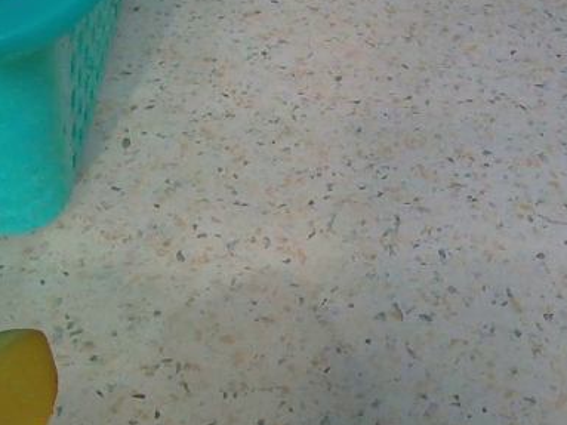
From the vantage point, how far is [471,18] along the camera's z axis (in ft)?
0.937

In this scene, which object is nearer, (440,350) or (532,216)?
(440,350)

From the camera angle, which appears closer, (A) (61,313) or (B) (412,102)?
(A) (61,313)

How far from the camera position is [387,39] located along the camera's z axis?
0.273 meters

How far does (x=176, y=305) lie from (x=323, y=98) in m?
0.110

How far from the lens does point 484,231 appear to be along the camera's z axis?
206 millimetres

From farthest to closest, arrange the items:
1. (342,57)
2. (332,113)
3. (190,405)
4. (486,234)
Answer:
(342,57) → (332,113) → (486,234) → (190,405)

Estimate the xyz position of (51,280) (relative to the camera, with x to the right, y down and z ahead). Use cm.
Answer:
(-7.3, 2.1, 19.1)

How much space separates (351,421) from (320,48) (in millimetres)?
169

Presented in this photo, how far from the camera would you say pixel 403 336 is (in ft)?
0.598

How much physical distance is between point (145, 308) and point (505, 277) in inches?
4.68

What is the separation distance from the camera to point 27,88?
0.129 meters

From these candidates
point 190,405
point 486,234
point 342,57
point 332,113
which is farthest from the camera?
point 342,57

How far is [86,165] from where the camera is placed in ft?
0.720

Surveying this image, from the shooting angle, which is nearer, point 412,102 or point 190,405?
point 190,405

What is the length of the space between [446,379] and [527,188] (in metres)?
0.088

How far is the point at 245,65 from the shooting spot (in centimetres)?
25.7

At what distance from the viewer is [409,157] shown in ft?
0.744

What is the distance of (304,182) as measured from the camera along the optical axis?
218 mm

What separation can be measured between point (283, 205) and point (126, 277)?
0.059 m

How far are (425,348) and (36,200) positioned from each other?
4.96 inches

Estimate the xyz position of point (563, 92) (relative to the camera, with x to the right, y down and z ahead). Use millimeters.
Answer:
(130, -55, 253)

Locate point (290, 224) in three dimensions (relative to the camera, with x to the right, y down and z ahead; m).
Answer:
(0.003, 0.004, 0.206)
